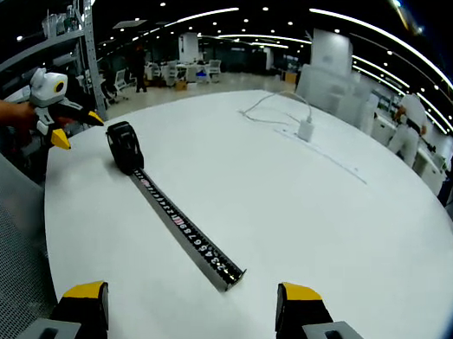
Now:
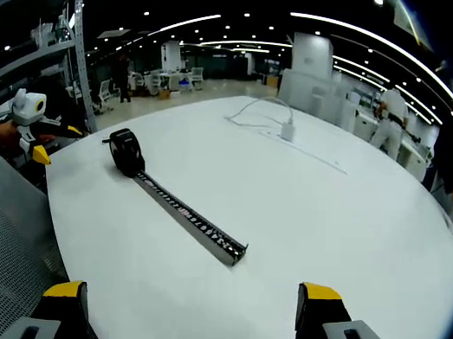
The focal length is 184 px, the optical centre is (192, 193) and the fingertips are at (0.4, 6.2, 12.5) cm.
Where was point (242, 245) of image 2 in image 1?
[239, 269]
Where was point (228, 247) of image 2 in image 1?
[223, 269]
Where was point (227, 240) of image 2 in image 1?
[223, 261]
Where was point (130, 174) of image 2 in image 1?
[127, 171]
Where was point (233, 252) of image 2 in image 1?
[228, 276]
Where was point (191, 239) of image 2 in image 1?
[183, 251]
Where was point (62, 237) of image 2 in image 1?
[51, 238]
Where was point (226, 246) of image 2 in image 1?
[221, 268]
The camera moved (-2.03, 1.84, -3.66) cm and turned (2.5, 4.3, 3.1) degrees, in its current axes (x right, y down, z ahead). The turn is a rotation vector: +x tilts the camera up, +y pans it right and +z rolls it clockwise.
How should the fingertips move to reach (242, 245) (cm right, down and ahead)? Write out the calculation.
Match in image 1: (239, 269)
Lens distortion: too large to triangulate
Depth by eye ≈ 20.8 cm
Right of the camera ≈ 5.9 cm
Down from the camera ≈ 6.2 cm
Offset = (right, down, depth) − fingertips = (5.9, 6.2, 20.8) − (0.4, 6.2, 12.5) = (5.5, 0.0, 8.3) cm
Would the fingertips close on that exact spot? no
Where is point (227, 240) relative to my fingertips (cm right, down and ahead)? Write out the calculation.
Match in image 1: (223, 261)
Lens distortion: small
Without the rotation = (223, 261) rotated by (-2.5, -4.3, -3.1) degrees = (213, 268)
Parallax in y = 268 − 240 = 28 px
Pixels from centre = 268 − 193 = 75 px
Depth = (focal length × move down − pixels from centre × move ahead) / parallax = (184 × 1.84 − 75 × (-3.66)) / 28 = (338.56 − (-274.5)) / 28 = 613.06 / 28 = 21.9 cm
Right of the camera ≈ 4.3 cm
Down from the camera ≈ 5.9 cm
Offset = (right, down, depth) − fingertips = (4.3, 5.9, 21.9) − (0.4, 6.2, 12.5) = (3.9, -0.3, 9.4) cm
Would the fingertips close on that exact spot? no
